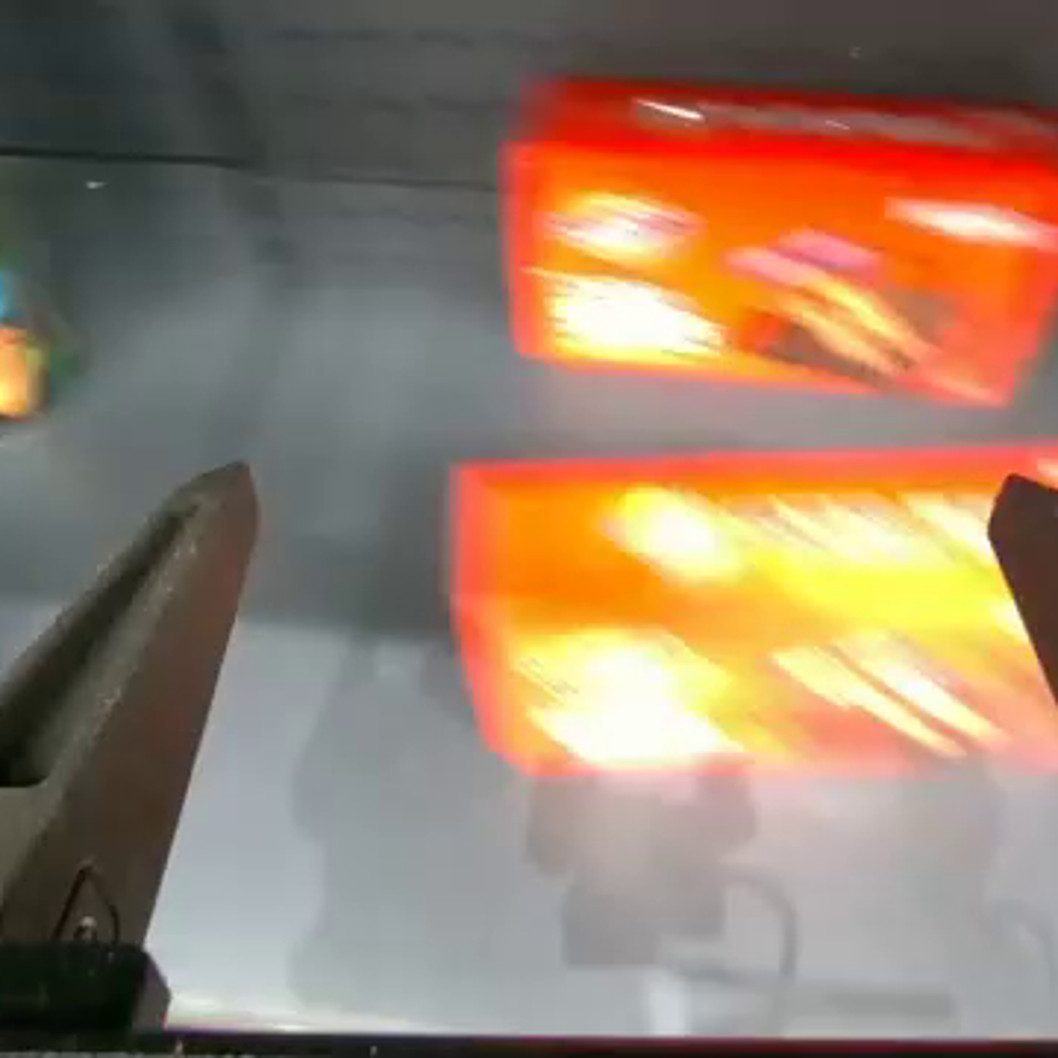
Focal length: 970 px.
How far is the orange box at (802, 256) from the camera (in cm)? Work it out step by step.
Physical span ≈ 11.2 cm
Endpoints: (793, 380), (814, 95)
Span in pixels = sqrt((814 - 793)^2 + (380 - 95)^2) = 286 px
Distance = focal length * physical span / span in pixels = 970 * 11.2 / 286 = 38.0 cm
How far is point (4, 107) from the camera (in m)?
0.363
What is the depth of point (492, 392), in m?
0.417
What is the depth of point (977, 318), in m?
0.383
